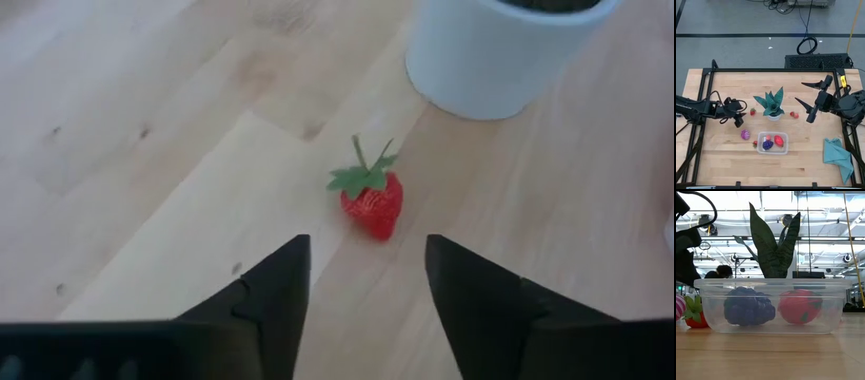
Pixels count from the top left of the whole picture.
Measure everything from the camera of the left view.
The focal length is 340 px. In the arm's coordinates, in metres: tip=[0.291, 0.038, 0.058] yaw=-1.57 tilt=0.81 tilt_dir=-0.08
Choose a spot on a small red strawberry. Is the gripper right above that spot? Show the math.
Small red strawberry: at (371, 202)
Where the gripper would land: (348, 292)
Offset right in the picture ≈ 0.008 m
Offset up in the picture ≈ 0.037 m
Picture right, in the arm's axes = (cos(yaw), sin(yaw)) = (cos(-1.57), sin(-1.57)) = (0.001, -1.000)
Picture up, in the arm's axes = (-sin(yaw), cos(yaw)) = (1.000, 0.001)
Move = offset right × picture right + offset up × picture up = 0.008 × (0.001, -1.000) + 0.037 × (1.000, 0.001) = (0.037, -0.008) m
Goal = tip + move = (0.291, 0.038) + (0.037, -0.008) = (0.328, 0.030) m
Distance to move = √(0.037² + (-0.008)²) = 0.038 m
Lined up (within 0.02 m)? 0.038 ≥ 0.02, so no
